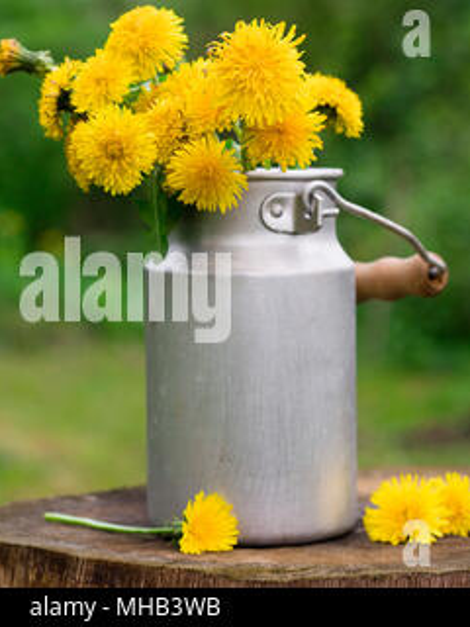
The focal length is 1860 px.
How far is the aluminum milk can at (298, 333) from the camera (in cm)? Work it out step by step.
Opposite edges: (293, 170), (293, 544)
True size ~ 18.2 cm
Size in the image = 544 - 170 = 374 px
Depth = focal length * true size / size in the image = 1860 * 18.2 / 374 = 90.5 cm
